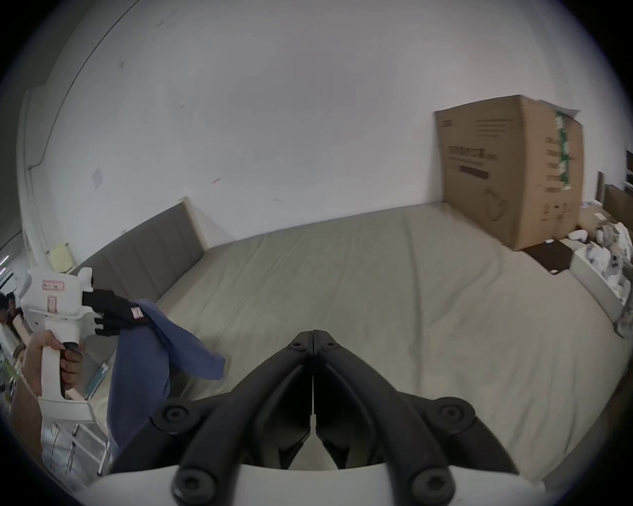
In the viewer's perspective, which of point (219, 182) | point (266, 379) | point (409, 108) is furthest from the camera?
point (219, 182)

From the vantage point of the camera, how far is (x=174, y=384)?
33.0cm

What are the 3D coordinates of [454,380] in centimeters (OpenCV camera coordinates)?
(23.6, 21.5, 23.5)

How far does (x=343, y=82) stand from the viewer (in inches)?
28.61

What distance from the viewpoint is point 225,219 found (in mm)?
1129

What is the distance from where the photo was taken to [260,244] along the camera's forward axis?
0.995 meters

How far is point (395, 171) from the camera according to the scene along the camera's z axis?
36.44 inches

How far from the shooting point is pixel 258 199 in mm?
1060

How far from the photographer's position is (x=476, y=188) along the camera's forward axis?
0.618 m

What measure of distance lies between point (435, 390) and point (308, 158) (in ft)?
3.358

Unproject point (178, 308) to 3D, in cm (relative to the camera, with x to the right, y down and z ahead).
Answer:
(-54.1, 21.9, 63.3)

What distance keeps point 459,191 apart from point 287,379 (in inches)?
41.09

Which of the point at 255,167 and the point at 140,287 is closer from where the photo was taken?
the point at 140,287

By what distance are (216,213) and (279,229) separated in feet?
1.384

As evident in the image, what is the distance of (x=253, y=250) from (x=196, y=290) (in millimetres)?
342

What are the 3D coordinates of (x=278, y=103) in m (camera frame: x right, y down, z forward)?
(-0.189, -0.755, 0.798)

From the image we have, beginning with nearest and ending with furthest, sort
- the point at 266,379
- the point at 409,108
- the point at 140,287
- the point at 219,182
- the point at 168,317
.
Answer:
the point at 266,379 < the point at 168,317 < the point at 140,287 < the point at 409,108 < the point at 219,182

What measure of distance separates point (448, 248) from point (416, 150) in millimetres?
604

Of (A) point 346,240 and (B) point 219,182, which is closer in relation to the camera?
(A) point 346,240

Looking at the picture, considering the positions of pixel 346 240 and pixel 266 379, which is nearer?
pixel 266 379

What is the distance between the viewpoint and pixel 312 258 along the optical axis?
724 millimetres

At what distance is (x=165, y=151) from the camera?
91.6cm

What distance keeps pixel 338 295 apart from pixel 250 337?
9.94 inches
